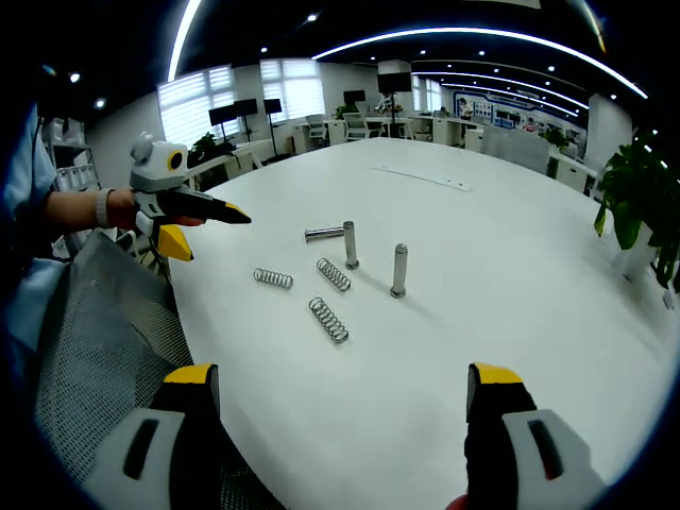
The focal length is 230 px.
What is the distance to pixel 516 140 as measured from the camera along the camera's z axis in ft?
2.852

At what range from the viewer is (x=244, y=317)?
0.229m

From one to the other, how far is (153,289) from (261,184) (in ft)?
1.487

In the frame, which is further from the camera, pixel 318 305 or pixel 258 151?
pixel 258 151

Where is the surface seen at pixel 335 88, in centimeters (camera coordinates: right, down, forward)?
(-23.4, -437.0, 438.1)

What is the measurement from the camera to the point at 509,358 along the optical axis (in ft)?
0.506

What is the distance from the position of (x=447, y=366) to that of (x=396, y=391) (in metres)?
0.050

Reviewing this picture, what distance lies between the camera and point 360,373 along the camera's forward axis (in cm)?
17.2

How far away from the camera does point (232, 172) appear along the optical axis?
2.441 meters

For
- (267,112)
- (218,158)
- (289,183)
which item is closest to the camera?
(289,183)

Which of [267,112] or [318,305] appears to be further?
[267,112]

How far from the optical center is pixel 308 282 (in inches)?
10.46

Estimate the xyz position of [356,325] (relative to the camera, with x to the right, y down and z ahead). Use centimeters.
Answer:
(1.1, 6.0, 21.1)

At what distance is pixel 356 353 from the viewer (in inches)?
7.41

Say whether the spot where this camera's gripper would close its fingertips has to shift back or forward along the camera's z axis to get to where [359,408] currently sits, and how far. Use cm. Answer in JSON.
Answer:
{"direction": "forward", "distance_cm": 2.2}

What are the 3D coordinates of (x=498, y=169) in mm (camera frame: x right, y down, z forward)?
(560, -341, 623)

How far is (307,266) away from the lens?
29.0 cm

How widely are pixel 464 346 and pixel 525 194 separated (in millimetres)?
533

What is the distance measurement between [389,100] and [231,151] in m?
3.000

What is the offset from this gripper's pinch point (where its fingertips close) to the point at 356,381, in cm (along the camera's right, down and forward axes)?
(0.6, 3.6, 4.1)

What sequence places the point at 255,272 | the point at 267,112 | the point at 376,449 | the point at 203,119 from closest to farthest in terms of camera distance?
the point at 376,449 → the point at 255,272 → the point at 203,119 → the point at 267,112

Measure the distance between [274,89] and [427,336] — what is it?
5.333 metres

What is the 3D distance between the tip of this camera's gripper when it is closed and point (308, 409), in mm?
68

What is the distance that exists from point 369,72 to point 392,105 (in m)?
3.606

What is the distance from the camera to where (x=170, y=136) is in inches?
106.54

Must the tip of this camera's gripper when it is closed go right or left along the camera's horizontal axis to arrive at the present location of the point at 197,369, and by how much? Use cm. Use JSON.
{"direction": "left", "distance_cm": 7.9}

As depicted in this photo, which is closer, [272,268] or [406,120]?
[272,268]
